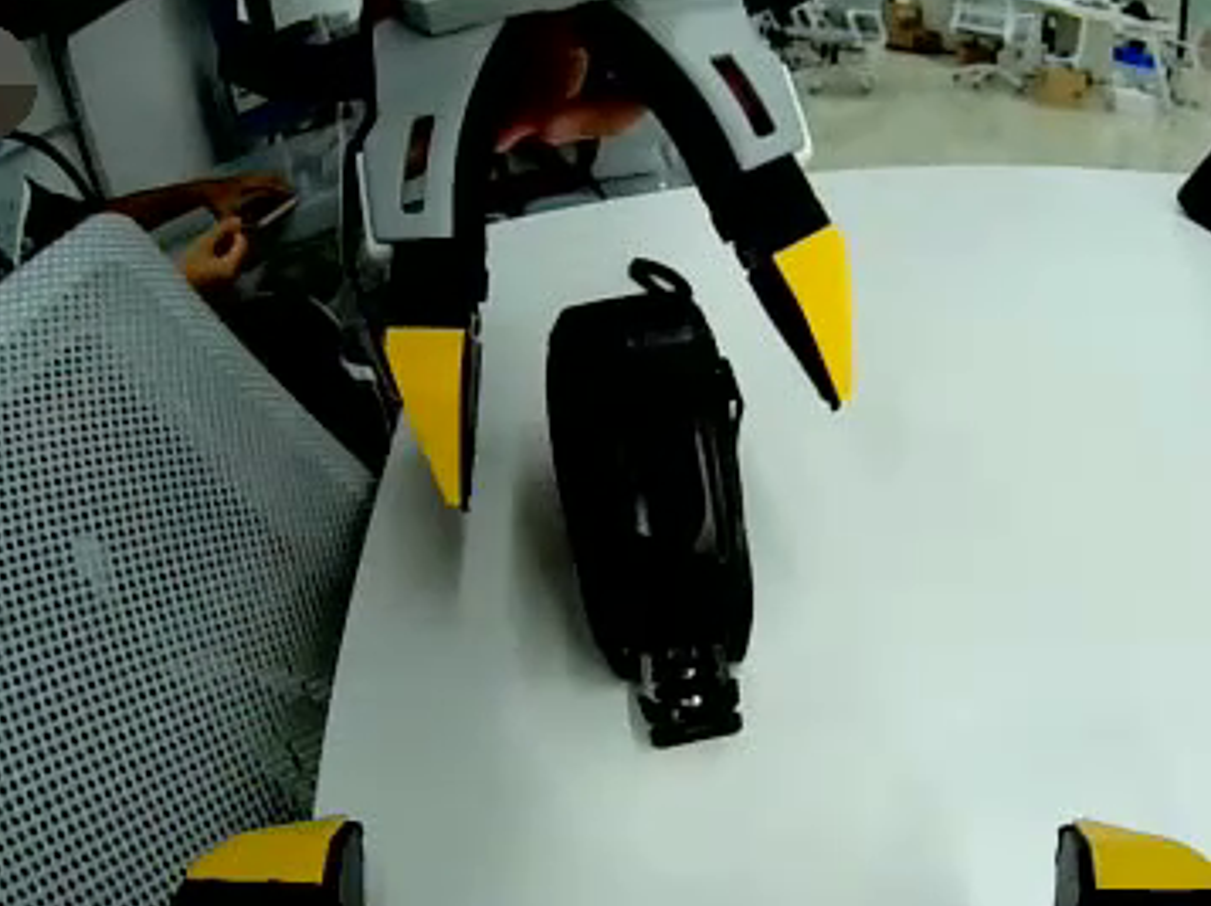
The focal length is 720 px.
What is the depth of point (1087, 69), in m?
2.92
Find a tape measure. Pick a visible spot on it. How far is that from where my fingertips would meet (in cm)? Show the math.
Where the fingertips would meet: at (730, 801), depth ≈ 12.5 cm
Tape measure: at (652, 497), depth ≈ 16.6 cm
Forward = object depth − fingertip depth = 16.6 − 12.5 = 4.1 cm
Right of the fingertips ≈ -1.7 cm
Down from the fingertips ≈ -5.6 cm
Total distance = √(forward² + right² + down²) = √(4.1² + (-1.7)² + (-5.6)²) = 7.1 cm
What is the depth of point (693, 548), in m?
0.17
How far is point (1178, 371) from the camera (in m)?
0.29
